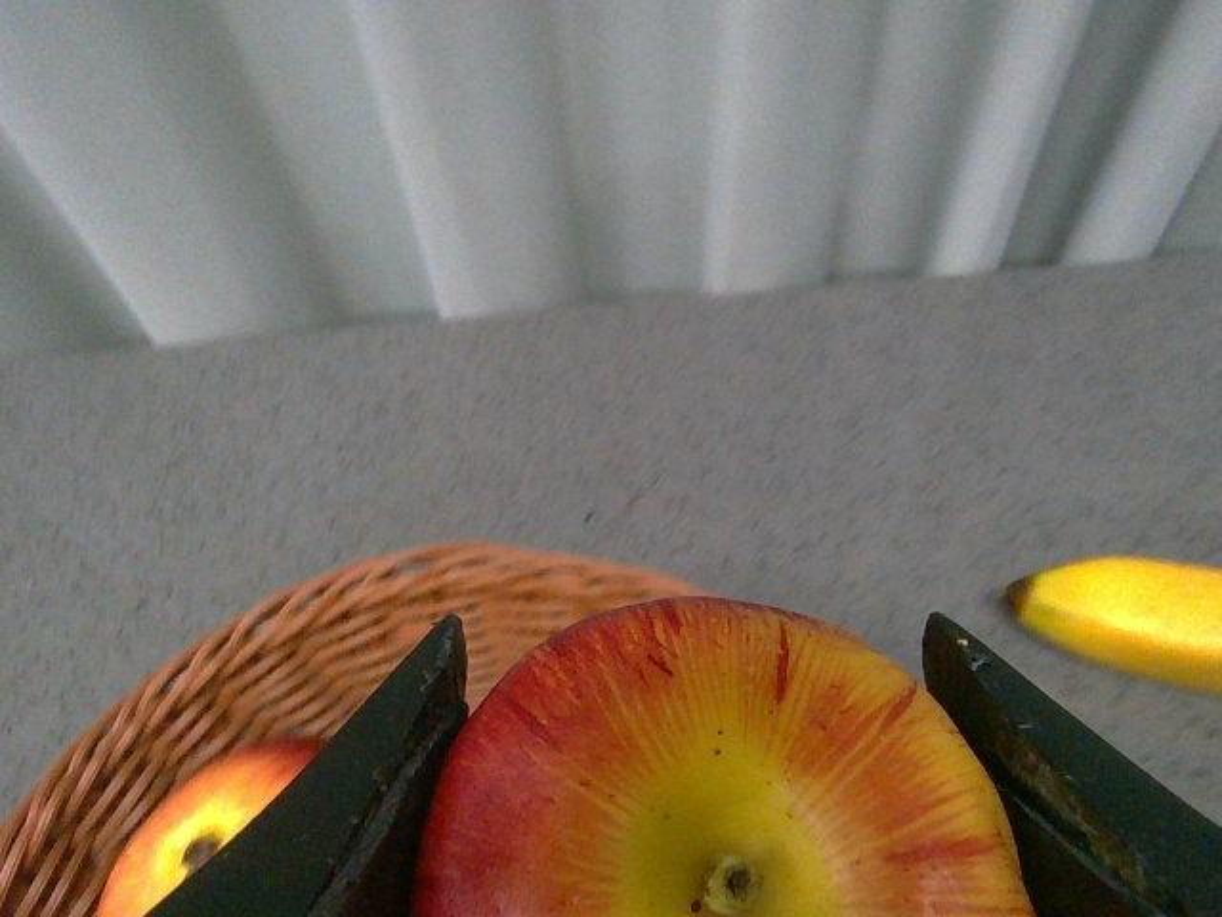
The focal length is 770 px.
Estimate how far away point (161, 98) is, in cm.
31.5
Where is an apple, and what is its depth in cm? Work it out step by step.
Location: (684, 755)
Endpoints: (447, 756), (974, 756)
Apparent size = 974 - 447 = 527 px
Physical size ~ 5.2 cm
Depth = focal length * physical size / apparent size = 770 * 5.2 / 527 = 7.6 cm
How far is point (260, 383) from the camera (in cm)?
37.1
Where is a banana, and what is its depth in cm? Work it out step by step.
Location: (1142, 616)
Endpoints: (1109, 665), (1126, 556)
Apparent size = sqrt((1126 - 1109)**2 + (665 - 556)**2) = 110 px
Physical size ~ 3.5 cm
Depth = focal length * physical size / apparent size = 770 * 3.5 / 110 = 24.5 cm
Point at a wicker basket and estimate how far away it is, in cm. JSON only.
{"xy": [308, 654], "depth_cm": 20.9}
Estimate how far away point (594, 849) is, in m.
0.069
